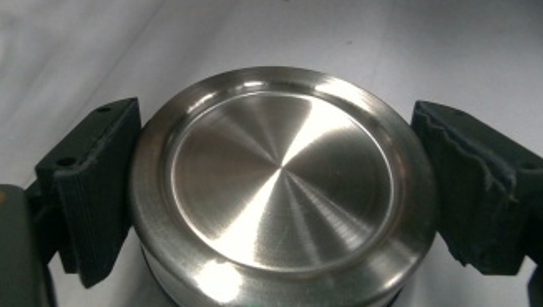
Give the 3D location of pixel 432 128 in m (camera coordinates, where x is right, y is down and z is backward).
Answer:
(0.041, -0.006, -0.095)

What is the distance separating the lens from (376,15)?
156 mm

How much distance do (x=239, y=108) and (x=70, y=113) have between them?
6.8 cm

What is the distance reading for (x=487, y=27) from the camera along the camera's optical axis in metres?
0.16

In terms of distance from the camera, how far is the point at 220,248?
7.3cm

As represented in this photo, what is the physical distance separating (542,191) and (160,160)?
0.08 metres

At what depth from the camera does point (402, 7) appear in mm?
159

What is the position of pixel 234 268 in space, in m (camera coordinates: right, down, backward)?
(-0.007, 0.023, -0.071)

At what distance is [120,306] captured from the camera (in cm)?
9.5

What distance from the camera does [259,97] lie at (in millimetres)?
97

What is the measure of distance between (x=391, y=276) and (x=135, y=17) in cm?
13.5

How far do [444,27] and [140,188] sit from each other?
0.463 feet

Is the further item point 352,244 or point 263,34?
point 263,34

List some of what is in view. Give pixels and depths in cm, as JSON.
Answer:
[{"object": "round steel lid", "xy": [279, 206], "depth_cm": 8.0}]

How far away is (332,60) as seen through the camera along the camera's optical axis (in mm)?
142

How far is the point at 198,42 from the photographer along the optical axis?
0.14 m

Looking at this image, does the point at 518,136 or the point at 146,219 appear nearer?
the point at 146,219

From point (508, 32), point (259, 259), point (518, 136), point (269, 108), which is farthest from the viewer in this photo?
point (508, 32)
